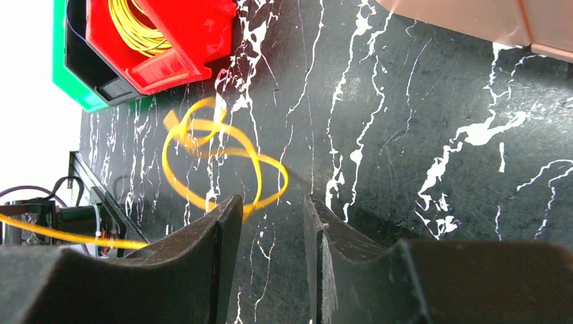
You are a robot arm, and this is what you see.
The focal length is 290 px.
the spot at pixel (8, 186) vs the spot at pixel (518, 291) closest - The spot at pixel (518, 291)
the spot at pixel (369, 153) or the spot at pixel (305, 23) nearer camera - The spot at pixel (369, 153)
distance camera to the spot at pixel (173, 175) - 313 mm
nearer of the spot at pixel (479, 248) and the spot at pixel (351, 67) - The spot at pixel (479, 248)
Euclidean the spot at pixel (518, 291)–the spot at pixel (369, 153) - 123 mm
